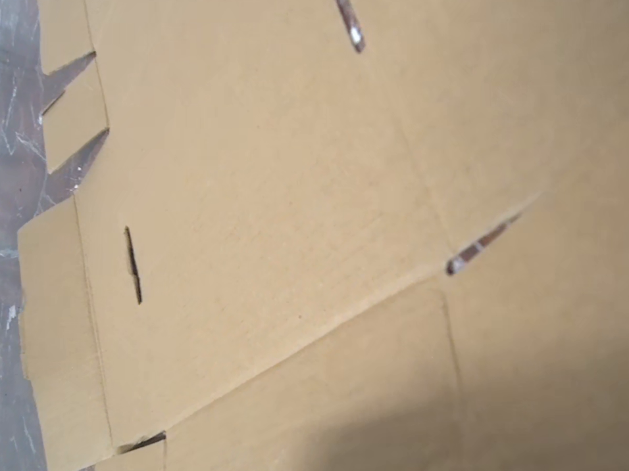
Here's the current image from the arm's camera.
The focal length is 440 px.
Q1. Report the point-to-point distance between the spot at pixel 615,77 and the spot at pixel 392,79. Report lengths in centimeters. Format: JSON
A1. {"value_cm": 4.4}

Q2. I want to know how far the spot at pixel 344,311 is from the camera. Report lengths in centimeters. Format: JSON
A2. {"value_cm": 10.8}

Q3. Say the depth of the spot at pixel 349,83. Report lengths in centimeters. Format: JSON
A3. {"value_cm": 11.3}

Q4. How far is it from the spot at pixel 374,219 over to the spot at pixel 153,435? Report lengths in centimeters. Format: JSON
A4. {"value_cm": 13.7}

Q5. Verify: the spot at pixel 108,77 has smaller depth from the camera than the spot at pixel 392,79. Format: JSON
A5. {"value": false}

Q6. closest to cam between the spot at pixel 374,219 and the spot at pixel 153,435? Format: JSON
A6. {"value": "spot at pixel 374,219"}

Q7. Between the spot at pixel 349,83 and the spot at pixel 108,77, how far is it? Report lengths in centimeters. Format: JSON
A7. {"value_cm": 16.9}

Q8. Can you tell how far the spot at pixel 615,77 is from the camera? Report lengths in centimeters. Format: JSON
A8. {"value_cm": 7.2}

